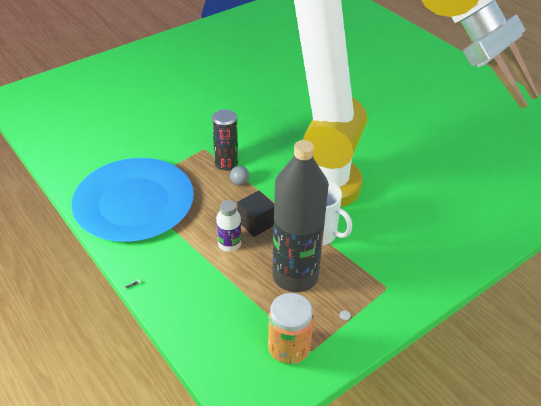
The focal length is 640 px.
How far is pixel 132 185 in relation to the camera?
1.38 metres

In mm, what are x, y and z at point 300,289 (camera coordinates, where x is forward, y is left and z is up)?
(1176, -55, -158)

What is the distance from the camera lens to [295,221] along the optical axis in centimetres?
105.1

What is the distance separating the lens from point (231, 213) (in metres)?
1.19

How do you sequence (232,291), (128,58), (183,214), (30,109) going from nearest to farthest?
(232,291) → (183,214) → (30,109) → (128,58)

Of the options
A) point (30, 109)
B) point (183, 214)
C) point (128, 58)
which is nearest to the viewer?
point (183, 214)

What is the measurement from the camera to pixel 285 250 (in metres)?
1.11

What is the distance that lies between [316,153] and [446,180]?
33.4 centimetres

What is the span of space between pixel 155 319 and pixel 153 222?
23.0 cm

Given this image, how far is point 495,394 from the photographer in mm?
1709

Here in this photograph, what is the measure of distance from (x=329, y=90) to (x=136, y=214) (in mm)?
468

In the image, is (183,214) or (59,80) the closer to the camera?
(183,214)

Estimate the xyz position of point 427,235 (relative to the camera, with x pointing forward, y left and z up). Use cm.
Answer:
(129.0, -31.7, -6.5)

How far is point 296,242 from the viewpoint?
108.6cm

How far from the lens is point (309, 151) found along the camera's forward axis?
0.99m

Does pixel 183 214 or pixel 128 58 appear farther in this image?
pixel 128 58

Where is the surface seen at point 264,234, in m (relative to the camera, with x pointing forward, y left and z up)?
(1.284, 0.012, -0.063)

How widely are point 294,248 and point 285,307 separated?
0.12m

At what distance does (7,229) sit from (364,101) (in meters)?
1.26

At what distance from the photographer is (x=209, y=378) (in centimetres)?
105.3

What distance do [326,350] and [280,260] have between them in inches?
6.83

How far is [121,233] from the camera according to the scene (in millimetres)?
1263

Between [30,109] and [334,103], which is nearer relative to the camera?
[334,103]
